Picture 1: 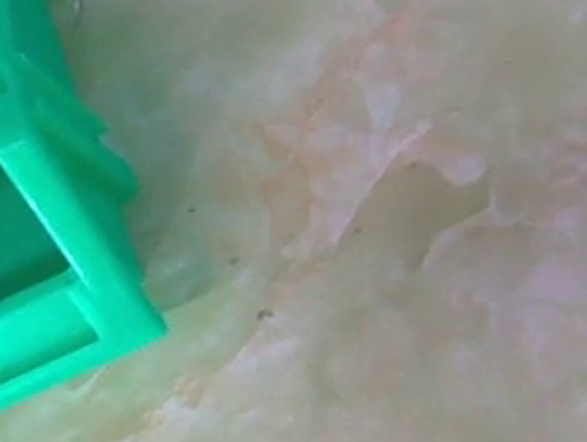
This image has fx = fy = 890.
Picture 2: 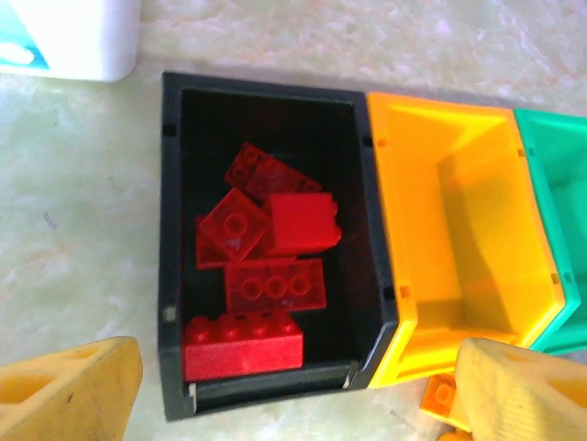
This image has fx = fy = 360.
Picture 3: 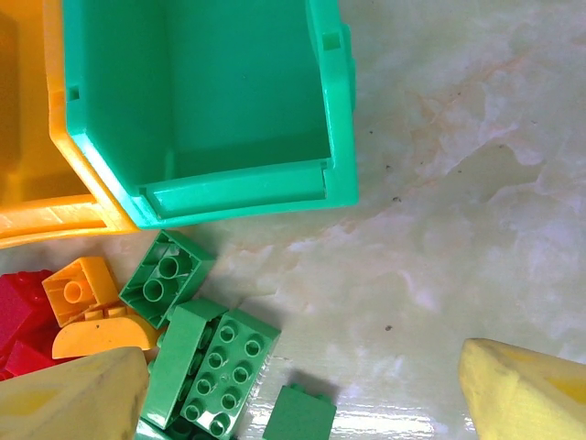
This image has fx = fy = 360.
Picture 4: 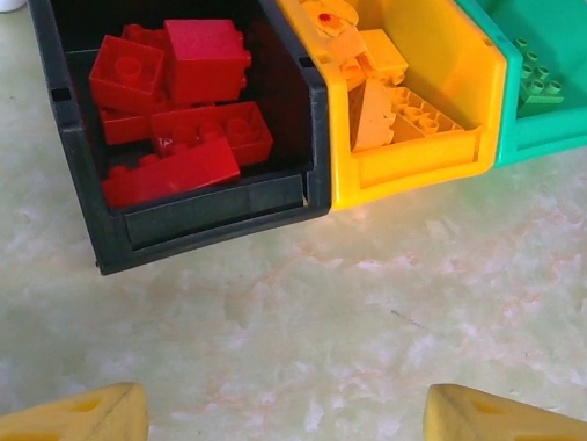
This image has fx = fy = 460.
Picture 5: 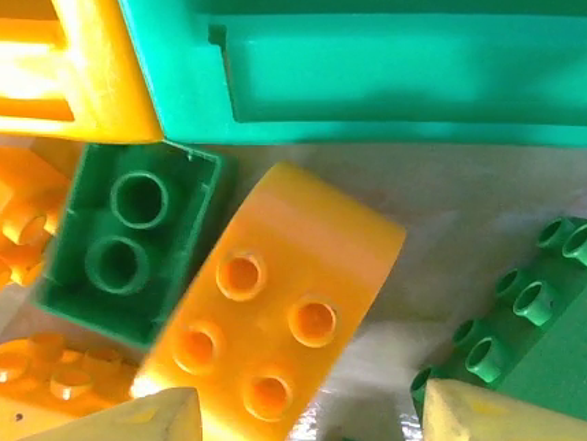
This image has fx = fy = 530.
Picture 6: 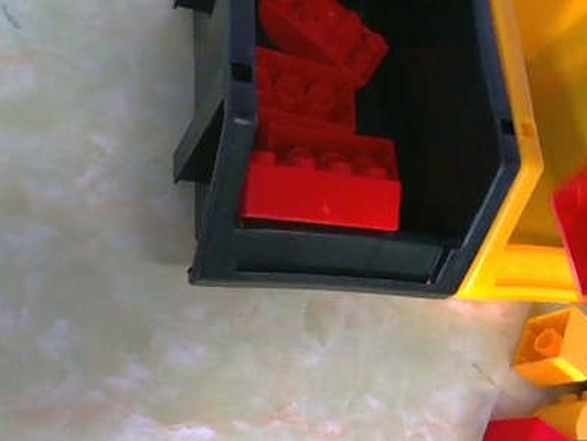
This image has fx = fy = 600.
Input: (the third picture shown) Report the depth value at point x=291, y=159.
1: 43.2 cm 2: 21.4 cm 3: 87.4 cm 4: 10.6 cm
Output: 2
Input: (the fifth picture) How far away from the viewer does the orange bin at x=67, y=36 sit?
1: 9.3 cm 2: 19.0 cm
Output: 1
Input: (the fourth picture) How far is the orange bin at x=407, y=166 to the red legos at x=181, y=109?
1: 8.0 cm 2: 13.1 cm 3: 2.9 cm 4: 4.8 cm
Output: 2
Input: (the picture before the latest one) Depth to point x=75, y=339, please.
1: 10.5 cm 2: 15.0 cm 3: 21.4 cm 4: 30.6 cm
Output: 2
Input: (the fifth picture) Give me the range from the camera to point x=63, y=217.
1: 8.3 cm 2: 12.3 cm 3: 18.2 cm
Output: 2
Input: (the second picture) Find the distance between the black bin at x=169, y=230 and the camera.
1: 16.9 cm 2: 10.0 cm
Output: 1
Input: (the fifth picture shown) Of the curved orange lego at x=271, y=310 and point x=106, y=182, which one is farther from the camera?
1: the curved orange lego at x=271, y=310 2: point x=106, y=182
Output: 2
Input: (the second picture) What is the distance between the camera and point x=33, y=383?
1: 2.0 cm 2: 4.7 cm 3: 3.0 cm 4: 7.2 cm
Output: 4
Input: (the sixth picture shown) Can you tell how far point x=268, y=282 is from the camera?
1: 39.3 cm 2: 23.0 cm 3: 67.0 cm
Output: 2
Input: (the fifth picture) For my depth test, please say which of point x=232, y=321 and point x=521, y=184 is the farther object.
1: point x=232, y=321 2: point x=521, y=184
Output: 2
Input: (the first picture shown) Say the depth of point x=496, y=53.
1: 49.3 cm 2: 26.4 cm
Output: 2
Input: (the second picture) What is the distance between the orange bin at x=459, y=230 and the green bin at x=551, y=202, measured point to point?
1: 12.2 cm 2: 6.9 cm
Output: 2
